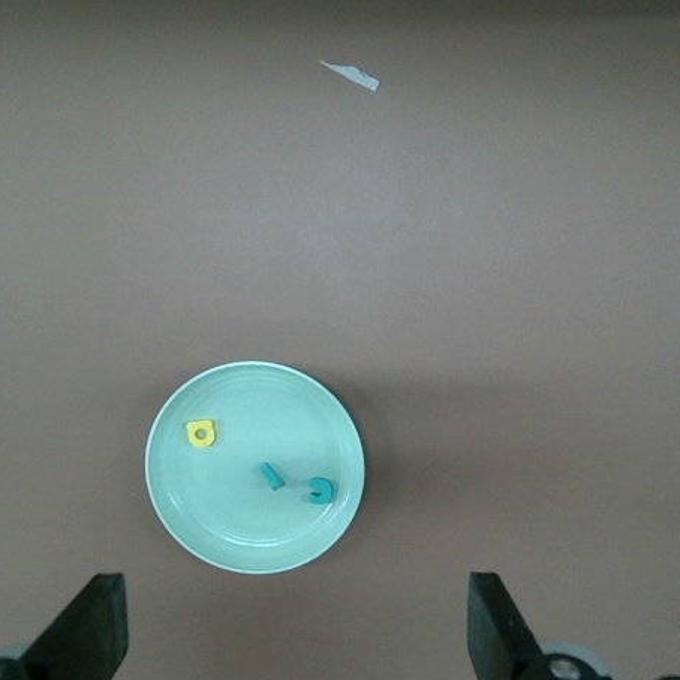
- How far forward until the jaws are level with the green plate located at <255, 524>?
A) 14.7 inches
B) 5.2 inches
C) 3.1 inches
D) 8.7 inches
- A
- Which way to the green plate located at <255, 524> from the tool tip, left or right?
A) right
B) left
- B
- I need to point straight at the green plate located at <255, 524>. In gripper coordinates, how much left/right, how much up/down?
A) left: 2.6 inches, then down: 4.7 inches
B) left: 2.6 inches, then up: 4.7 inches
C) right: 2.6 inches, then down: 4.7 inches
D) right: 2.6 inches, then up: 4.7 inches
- A
